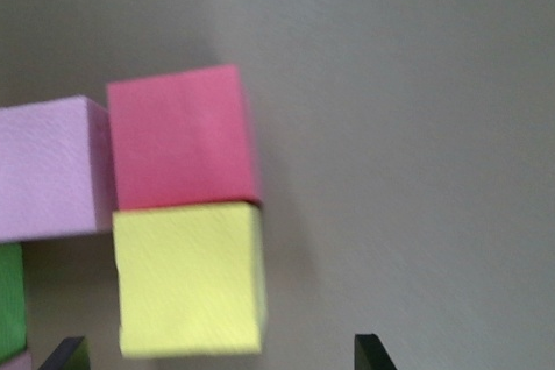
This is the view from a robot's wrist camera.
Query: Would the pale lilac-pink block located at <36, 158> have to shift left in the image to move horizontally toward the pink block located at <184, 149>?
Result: no
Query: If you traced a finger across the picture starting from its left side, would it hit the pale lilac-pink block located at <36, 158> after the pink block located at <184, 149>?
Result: no
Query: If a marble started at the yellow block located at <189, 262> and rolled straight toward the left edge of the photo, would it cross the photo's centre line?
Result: no
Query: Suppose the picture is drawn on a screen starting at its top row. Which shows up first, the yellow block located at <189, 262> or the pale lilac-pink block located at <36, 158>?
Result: the pale lilac-pink block
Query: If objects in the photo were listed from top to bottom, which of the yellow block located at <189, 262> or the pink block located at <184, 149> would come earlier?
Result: the pink block
